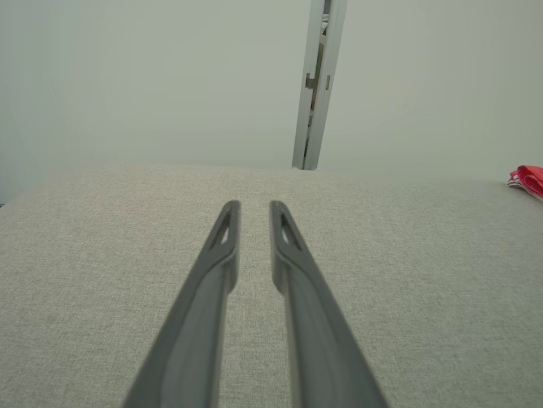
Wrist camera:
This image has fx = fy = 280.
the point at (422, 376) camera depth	21.6 centimeters
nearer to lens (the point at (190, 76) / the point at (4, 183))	The point at (190, 76)
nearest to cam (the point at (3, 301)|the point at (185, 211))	The point at (3, 301)
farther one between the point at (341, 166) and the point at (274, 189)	The point at (341, 166)
